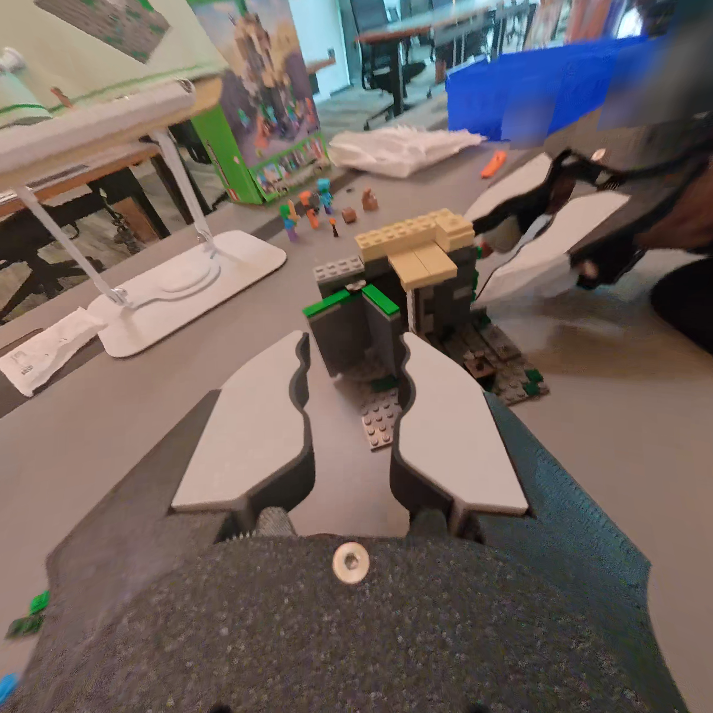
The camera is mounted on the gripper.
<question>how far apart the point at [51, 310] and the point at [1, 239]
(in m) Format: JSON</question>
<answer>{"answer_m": 1.331}</answer>
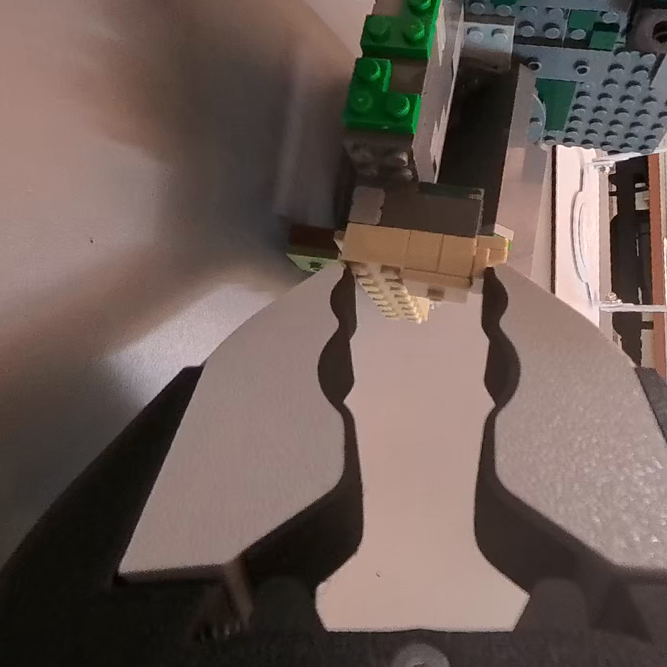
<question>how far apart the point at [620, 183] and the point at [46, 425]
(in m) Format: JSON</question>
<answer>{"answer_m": 1.887}</answer>
